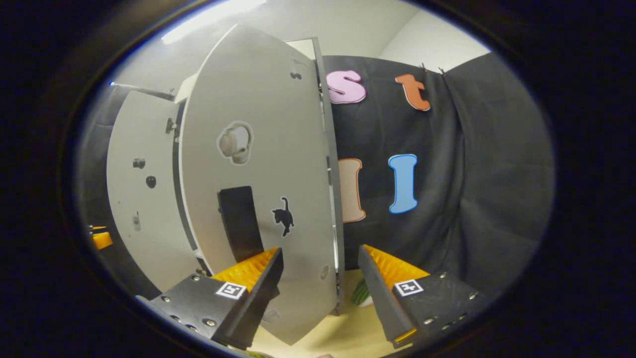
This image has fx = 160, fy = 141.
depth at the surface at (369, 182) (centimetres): 68
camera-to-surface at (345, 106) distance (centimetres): 63
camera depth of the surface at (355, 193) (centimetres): 69
